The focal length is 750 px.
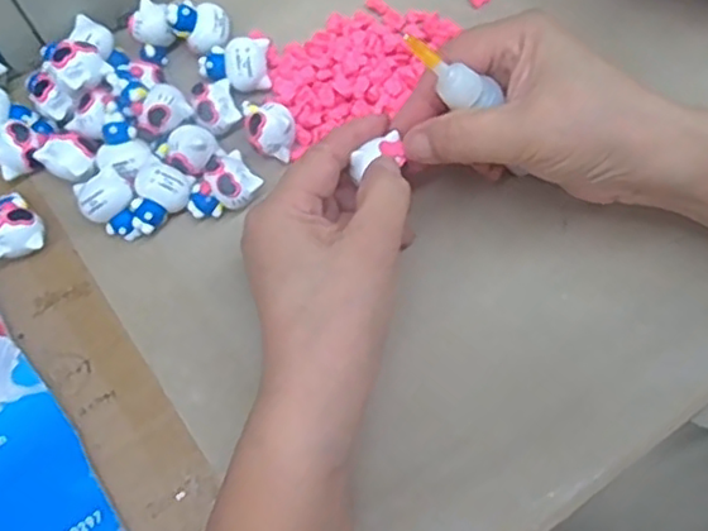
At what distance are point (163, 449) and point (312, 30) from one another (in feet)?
0.728

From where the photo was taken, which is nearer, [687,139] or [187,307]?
[687,139]

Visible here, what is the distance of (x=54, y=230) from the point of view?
36.2 centimetres

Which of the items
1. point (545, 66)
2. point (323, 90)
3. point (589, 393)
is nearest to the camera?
point (545, 66)

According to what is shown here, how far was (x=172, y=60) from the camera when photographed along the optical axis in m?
0.388

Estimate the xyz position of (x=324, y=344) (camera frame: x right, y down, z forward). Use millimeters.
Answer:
(-11, 29, 275)

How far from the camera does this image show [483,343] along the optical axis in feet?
1.131

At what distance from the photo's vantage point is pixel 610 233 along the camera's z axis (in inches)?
14.06

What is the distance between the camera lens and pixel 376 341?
0.285 m

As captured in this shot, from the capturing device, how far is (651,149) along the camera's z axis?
11.70 inches

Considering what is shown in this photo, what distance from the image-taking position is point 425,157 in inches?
12.69

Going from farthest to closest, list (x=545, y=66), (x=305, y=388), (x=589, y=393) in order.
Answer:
(x=589, y=393), (x=545, y=66), (x=305, y=388)

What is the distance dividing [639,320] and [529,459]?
0.083 meters

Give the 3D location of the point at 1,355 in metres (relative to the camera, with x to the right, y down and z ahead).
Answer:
(-0.160, 0.041, 0.341)

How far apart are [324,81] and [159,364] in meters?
0.160

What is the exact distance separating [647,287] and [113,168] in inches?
10.07

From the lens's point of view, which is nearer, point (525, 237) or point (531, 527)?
point (531, 527)

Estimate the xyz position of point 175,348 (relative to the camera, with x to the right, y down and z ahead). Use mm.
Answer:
(-82, 38, 342)

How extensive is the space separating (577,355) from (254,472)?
0.517 feet

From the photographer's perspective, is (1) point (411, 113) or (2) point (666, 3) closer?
(1) point (411, 113)

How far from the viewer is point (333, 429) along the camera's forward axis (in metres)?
0.276

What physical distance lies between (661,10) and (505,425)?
23.6 cm

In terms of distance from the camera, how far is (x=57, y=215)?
14.28 inches
